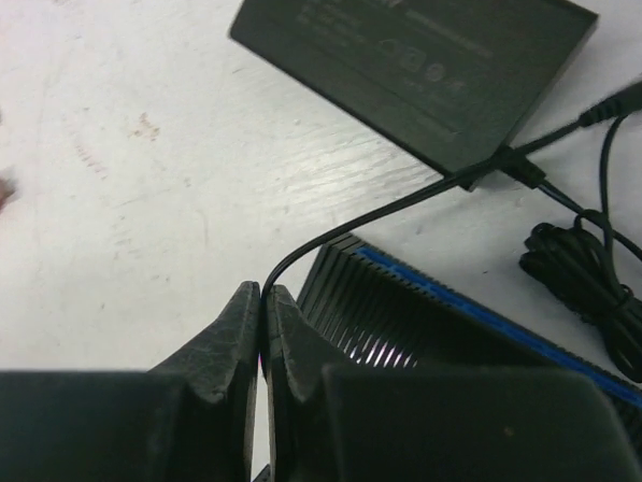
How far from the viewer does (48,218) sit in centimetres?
27.1

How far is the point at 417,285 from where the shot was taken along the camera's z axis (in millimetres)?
170

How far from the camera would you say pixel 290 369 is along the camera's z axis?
78 mm

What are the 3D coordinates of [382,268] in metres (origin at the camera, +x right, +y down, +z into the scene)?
(0.022, 0.010, 0.173)

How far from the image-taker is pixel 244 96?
21.2cm

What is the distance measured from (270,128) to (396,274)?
0.088 m

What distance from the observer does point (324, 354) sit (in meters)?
0.088

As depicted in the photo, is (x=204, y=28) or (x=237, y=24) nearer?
(x=237, y=24)

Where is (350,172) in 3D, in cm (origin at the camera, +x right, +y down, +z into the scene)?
(1.2, -2.9, 19.8)

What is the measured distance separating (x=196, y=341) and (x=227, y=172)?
0.139 metres

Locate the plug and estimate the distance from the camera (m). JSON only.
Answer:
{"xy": [639, 89], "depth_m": 0.156}

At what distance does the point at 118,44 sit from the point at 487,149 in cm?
19.6

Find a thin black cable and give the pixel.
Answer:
(379, 212)

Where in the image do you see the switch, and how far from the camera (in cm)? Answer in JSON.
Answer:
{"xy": [465, 311], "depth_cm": 16.4}

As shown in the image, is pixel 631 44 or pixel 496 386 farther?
pixel 631 44

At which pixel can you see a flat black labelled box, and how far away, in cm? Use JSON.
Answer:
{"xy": [411, 42], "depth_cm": 14.8}

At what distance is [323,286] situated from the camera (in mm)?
179

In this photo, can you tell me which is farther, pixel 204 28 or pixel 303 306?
pixel 204 28

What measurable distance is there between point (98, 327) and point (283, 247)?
13.5cm

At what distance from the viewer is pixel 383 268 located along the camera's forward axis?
0.173 m

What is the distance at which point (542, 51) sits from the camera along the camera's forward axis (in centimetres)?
13.6
